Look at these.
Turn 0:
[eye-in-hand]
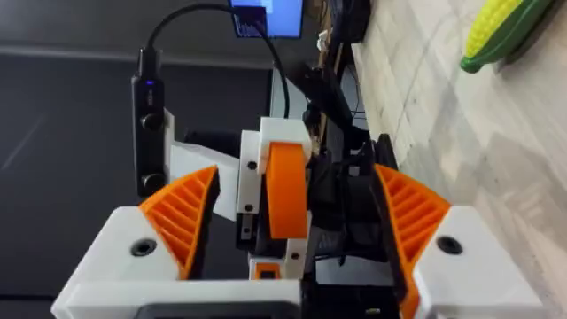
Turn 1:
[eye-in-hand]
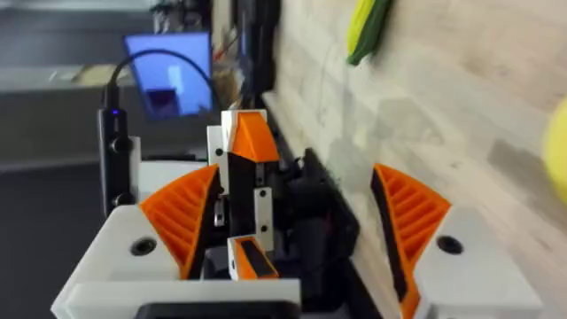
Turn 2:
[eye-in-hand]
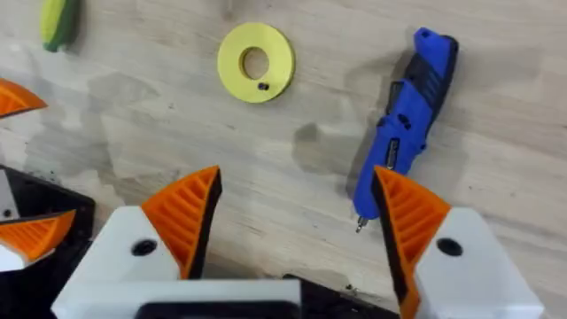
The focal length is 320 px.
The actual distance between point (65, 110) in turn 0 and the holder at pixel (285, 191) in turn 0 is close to 10.1 feet.
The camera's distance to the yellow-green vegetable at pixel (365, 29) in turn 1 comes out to 1.1 feet.
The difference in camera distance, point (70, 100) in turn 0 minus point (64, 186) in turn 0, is 1.4 feet.
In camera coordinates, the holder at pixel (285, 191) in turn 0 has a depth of 0.6 feet.
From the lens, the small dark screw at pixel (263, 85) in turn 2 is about 1.2 feet away.
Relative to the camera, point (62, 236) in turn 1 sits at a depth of 7.7 feet.
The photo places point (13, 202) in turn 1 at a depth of 8.1 feet.
